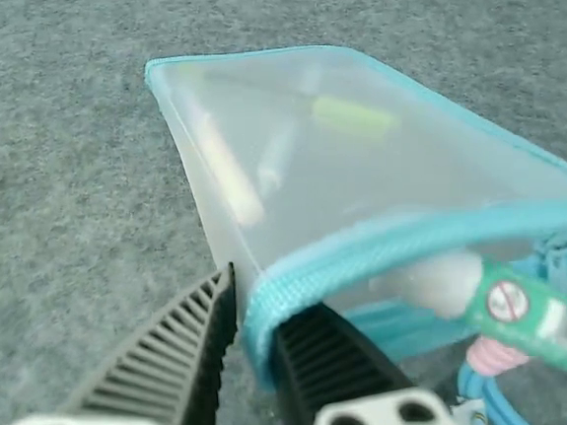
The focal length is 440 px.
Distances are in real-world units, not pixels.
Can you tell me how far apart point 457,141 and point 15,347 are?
220mm

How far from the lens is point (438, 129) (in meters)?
0.227

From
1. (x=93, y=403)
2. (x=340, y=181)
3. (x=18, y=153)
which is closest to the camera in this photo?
(x=93, y=403)

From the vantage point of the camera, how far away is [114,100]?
256 mm

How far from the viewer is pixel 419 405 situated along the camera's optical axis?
75mm

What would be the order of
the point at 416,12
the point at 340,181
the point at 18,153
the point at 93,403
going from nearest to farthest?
the point at 93,403 < the point at 340,181 < the point at 18,153 < the point at 416,12

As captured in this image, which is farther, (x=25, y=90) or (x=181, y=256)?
(x=25, y=90)

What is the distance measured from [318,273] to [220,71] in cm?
18.2

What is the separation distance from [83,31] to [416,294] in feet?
0.890

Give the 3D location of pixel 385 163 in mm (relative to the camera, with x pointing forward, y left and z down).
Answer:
(209, -48, -23)

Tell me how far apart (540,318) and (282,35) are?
9.04 inches

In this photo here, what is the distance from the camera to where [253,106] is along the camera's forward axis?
9.27 inches

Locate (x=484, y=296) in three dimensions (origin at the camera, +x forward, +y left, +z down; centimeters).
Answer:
(11.5, -5.2, 2.2)

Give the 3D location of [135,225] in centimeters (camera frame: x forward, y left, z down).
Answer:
(21.4, 7.0, 0.6)

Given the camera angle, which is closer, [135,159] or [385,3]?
[135,159]

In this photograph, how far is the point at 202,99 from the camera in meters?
0.237

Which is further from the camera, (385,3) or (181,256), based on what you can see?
(385,3)

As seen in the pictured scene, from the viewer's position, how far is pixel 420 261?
116mm

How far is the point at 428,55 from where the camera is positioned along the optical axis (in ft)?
0.881

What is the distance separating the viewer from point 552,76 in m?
0.252

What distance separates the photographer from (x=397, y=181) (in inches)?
7.95

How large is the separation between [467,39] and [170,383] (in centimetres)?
26.9

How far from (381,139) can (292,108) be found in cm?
5.0
